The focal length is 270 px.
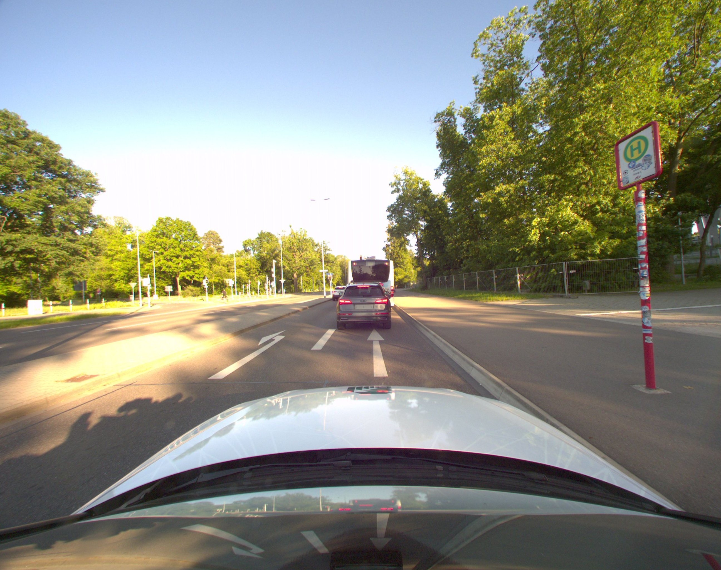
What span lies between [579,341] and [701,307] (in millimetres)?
7163

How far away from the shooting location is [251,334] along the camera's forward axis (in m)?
8.75

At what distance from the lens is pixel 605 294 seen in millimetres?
15209

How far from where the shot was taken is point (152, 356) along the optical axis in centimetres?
558

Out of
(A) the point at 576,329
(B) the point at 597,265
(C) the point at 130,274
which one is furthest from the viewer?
(C) the point at 130,274

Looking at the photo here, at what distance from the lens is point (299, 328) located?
9.75m

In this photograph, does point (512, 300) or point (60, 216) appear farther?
point (60, 216)

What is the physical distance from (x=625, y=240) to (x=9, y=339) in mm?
27524

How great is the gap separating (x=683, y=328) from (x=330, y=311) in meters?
13.8

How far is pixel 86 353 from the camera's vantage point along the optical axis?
19.0 ft

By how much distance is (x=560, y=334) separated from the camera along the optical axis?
625 centimetres

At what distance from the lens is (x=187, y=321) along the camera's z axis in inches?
506

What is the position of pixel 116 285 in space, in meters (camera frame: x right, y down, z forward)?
(-65.49, 0.44, 70.79)

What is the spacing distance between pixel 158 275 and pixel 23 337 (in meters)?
74.3

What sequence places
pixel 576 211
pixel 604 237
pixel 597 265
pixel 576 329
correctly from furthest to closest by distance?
pixel 576 211 → pixel 597 265 → pixel 604 237 → pixel 576 329

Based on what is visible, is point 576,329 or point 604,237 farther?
point 604,237

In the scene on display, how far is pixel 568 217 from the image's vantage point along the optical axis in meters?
17.5

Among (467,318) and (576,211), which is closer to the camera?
(467,318)

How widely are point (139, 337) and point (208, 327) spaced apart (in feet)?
6.68

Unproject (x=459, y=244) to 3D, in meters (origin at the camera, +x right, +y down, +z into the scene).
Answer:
(11.06, -4.55, 31.69)

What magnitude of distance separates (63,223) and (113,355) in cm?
3224

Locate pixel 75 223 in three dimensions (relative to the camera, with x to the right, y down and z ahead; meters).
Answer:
(-30.29, -6.15, 28.15)

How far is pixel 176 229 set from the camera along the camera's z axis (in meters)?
73.1
